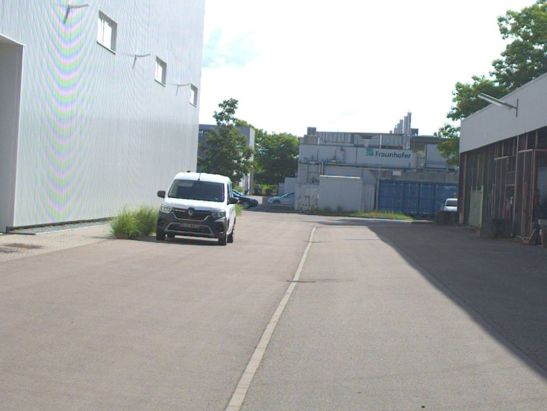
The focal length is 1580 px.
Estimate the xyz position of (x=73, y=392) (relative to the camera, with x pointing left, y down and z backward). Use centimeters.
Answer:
(145, 134, -1143)

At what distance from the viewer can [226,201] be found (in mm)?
40544

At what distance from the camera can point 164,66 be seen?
62626mm

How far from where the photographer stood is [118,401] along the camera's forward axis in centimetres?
1112

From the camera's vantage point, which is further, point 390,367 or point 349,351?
point 349,351

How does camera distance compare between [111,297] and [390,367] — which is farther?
[111,297]

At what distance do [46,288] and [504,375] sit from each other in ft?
28.7

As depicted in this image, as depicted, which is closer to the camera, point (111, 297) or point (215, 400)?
point (215, 400)

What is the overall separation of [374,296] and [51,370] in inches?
472

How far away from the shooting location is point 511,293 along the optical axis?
25.1 metres

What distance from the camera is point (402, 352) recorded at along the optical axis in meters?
15.6

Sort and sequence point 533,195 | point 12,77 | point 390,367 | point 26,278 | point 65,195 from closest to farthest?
point 390,367 → point 26,278 → point 12,77 → point 65,195 → point 533,195

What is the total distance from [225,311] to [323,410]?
803 cm

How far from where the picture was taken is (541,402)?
11.9m

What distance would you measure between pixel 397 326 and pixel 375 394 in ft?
20.6

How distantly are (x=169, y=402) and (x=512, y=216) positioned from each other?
57.3m

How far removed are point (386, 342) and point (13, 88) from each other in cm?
2245

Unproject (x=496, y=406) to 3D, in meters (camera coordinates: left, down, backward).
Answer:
(-1.63, 1.46, -11.53)

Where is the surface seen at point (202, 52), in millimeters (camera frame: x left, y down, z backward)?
(3476, -7436, -77521)

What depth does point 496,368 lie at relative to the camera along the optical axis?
14.1 m

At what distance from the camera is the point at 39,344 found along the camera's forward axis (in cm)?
1419

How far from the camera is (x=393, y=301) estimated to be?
74.7ft

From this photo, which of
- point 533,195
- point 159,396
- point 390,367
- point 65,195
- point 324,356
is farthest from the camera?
point 533,195
